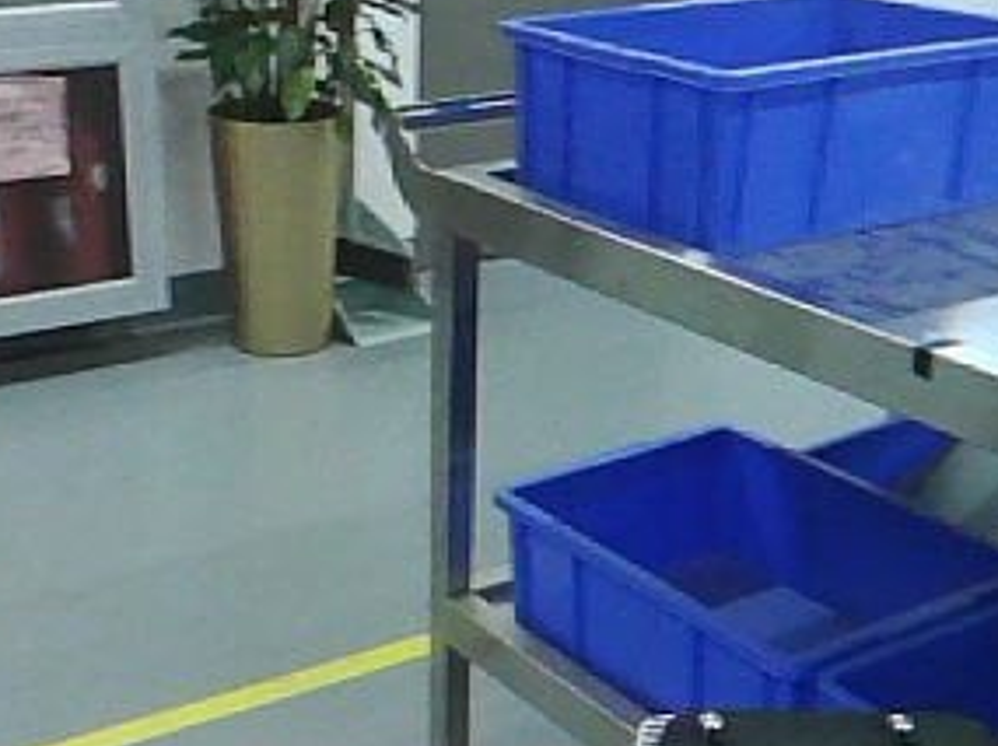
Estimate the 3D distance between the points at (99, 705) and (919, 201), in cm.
133.7
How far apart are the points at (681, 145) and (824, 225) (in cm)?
17.2
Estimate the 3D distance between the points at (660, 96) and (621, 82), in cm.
6.9
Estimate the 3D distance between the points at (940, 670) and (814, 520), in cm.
32.7
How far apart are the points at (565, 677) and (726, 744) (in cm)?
149.9
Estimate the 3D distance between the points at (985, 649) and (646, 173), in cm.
57.2
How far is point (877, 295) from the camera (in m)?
1.504
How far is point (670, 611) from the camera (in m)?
1.697
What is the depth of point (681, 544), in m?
2.067
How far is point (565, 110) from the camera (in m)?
1.695
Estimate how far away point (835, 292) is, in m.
1.515
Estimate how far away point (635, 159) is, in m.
1.617
